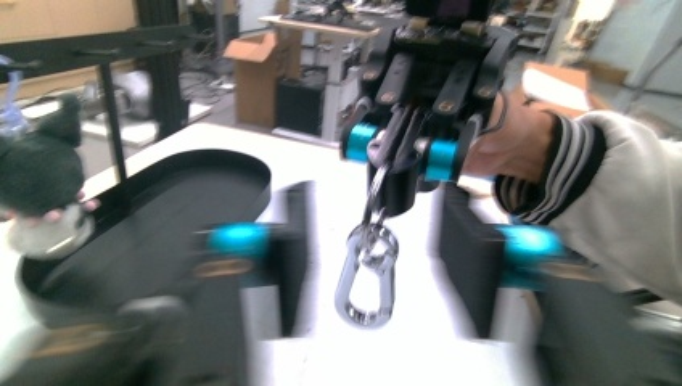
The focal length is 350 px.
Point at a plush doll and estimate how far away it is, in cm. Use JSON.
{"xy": [41, 164], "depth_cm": 25.3}
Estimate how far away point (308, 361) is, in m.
0.274
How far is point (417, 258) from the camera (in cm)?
39.6
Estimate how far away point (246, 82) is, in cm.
209.3
